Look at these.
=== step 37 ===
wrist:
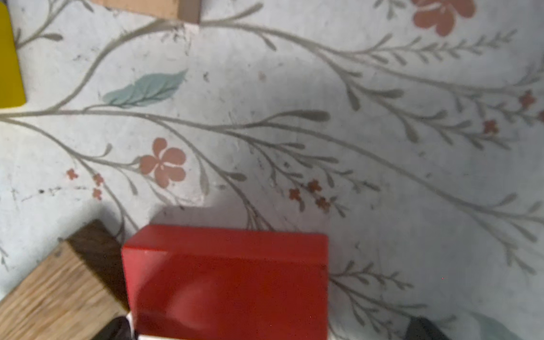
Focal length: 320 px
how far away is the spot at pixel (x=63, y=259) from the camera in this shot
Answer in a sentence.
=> It's 10.0 cm away.
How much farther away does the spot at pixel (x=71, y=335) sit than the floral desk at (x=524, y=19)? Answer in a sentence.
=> Depth difference is 3.2 cm.
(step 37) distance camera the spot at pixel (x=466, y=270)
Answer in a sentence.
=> That's 9.6 cm.
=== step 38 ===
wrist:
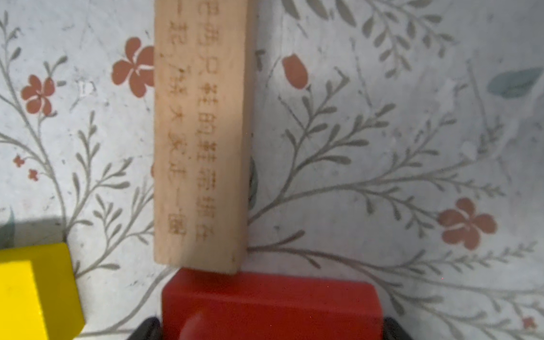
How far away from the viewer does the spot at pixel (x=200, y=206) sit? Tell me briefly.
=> Somewhere near 8.7 cm.
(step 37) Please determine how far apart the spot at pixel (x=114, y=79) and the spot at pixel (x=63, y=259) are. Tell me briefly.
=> 5.4 cm or so.
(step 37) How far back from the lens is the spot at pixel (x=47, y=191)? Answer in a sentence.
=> It's roughly 11.3 cm from the lens.
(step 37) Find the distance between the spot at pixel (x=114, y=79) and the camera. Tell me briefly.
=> 9.8 cm, roughly.
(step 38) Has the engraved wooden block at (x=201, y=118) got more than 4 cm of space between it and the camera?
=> yep
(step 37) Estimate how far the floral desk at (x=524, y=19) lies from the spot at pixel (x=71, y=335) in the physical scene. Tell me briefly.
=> 15.6 cm or so.
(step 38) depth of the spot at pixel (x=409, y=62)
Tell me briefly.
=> 8.7 cm.
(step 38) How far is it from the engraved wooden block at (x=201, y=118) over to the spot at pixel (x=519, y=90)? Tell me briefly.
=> Approximately 8.5 cm.
